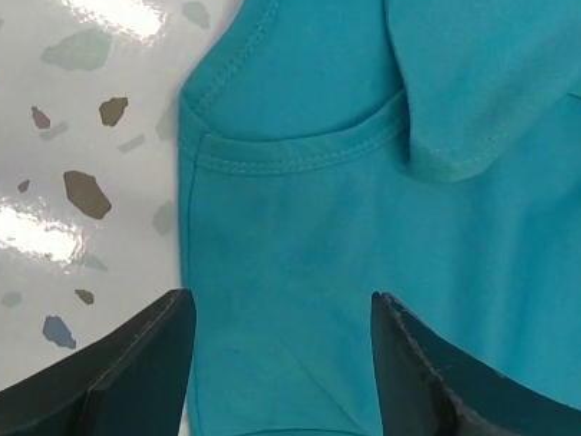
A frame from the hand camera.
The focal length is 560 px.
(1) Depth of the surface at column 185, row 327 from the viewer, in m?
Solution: 0.14 m, roughly.
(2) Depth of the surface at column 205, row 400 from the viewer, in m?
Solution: 0.24 m, roughly.
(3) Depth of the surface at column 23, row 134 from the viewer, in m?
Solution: 0.20 m, roughly.
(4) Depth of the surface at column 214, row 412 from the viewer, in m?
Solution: 0.24 m, roughly.
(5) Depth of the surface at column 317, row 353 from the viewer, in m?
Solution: 0.24 m, roughly.
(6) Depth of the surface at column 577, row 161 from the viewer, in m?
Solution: 0.25 m, roughly.
